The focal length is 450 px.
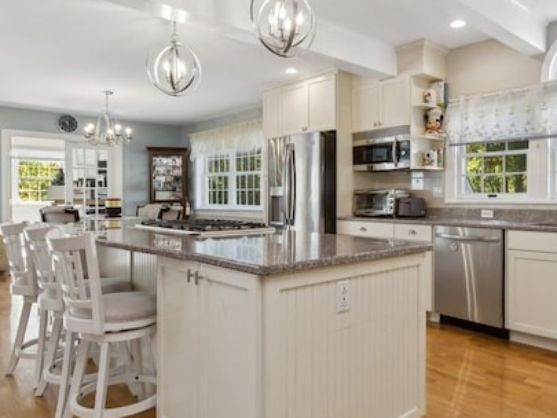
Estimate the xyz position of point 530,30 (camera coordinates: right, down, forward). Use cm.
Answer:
(200, -141, 330)

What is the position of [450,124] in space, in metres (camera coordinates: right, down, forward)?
(1.66, -0.81, 4.11)

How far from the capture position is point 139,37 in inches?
158

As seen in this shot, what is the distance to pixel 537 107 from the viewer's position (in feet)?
11.3

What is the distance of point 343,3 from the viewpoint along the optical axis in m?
3.22

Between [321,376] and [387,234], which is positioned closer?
[321,376]

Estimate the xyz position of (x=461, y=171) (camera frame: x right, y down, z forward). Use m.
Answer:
(1.78, -0.37, 4.16)

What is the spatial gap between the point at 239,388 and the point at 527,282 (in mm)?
2480

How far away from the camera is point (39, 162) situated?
27.7 ft

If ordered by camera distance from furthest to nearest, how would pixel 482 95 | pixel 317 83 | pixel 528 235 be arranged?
pixel 317 83 > pixel 482 95 > pixel 528 235

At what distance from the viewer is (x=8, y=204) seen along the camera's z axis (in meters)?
7.03

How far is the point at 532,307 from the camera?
10.2 feet

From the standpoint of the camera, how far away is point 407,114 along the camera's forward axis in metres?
4.10

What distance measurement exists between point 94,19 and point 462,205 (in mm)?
3514

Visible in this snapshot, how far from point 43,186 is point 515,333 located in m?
8.02

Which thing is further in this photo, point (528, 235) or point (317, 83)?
point (317, 83)

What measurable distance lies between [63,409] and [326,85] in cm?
354

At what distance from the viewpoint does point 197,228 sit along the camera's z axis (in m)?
2.83

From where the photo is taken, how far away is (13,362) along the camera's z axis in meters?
3.07

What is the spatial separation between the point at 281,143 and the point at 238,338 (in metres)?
3.64

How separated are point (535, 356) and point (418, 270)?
1.69 m

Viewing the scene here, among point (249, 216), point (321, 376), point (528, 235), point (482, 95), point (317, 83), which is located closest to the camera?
point (321, 376)

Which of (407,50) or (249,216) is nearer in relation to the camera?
(407,50)
